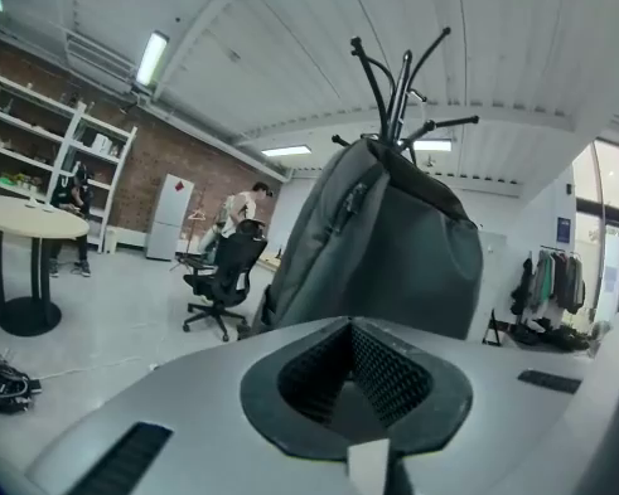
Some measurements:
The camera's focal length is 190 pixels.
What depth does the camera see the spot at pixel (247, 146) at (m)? 3.82 metres
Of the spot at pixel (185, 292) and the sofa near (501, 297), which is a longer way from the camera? no sofa in this image
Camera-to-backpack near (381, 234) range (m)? 0.21 metres
